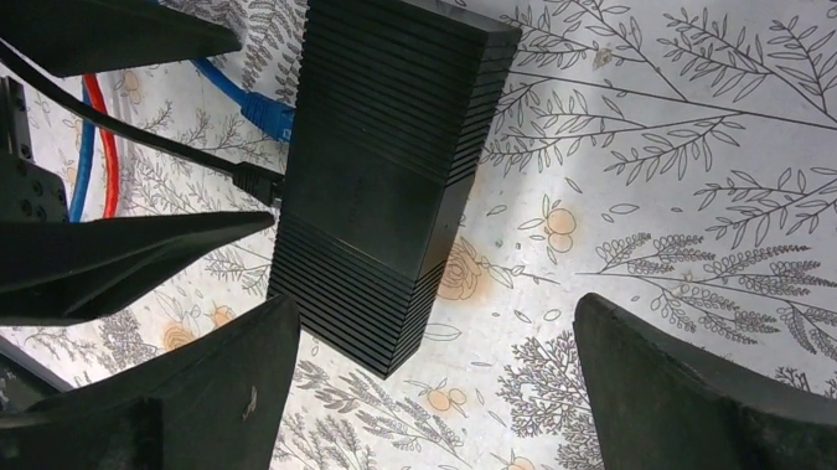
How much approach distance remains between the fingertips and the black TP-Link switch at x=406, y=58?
about 0.069 m
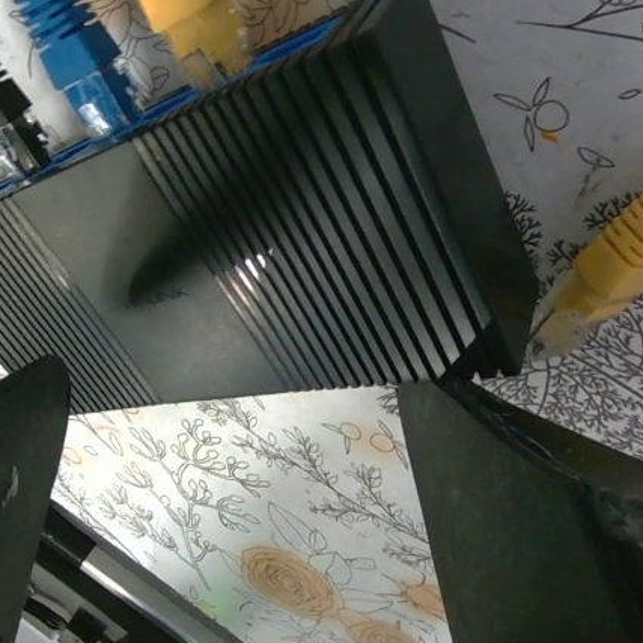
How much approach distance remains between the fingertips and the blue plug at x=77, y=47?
about 0.032 m
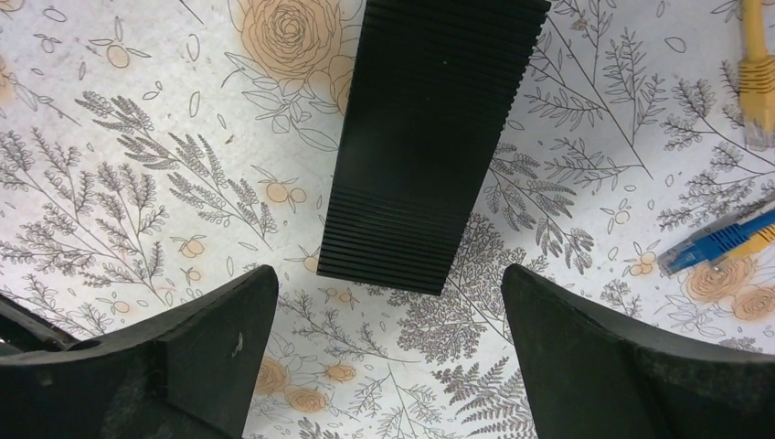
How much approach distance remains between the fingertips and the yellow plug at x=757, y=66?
about 0.082 m
